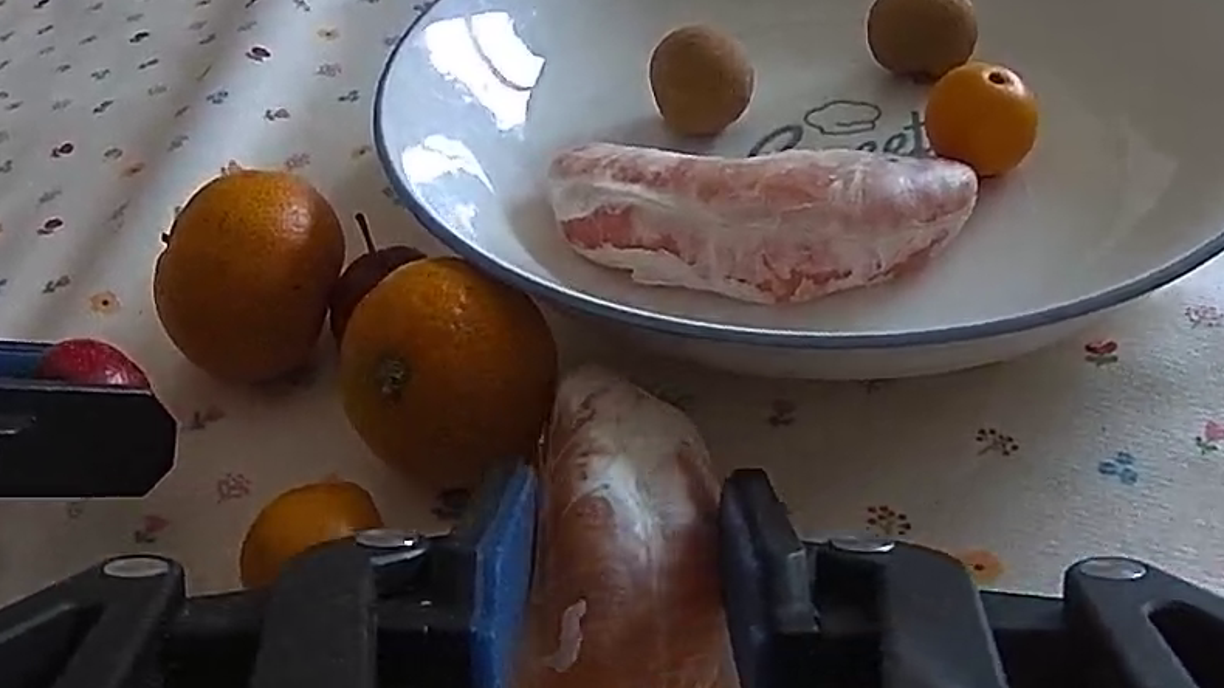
Look at the peeled pink pomelo segment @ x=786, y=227: is the white plate @ x=1164, y=65 to its left or its right in the photo?
1: right
2: left
1: right
Compared to the white plate @ x=1164, y=65, which way vertically is the peeled pink pomelo segment in the image, down or up?
1: down
2: up
1: down
Based on the photo, is the peeled pink pomelo segment narrow enough to grip with fingers that open to 1.5 centimetres?
1: No
2: Yes
1: No
